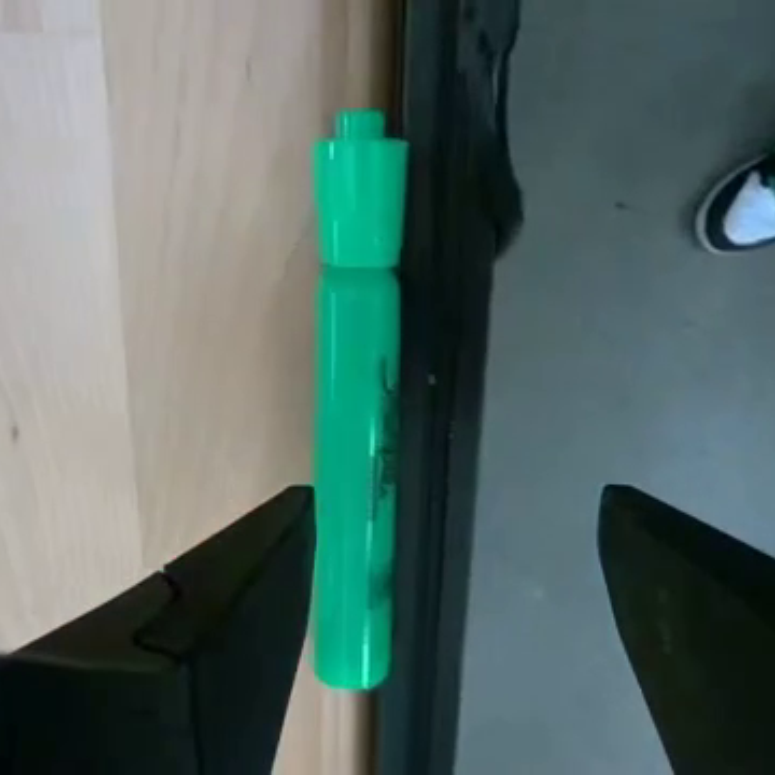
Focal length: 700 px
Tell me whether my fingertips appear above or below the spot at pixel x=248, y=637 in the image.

above

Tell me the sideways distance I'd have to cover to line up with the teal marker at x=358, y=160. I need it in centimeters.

left 1.3 cm

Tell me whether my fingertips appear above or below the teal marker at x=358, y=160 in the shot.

below

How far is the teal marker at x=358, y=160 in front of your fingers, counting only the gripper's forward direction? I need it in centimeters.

about 3.6 cm

